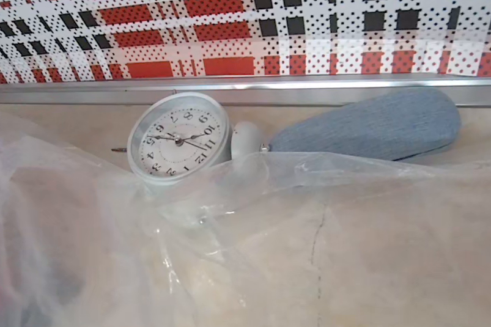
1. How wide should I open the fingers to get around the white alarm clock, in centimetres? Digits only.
10.6
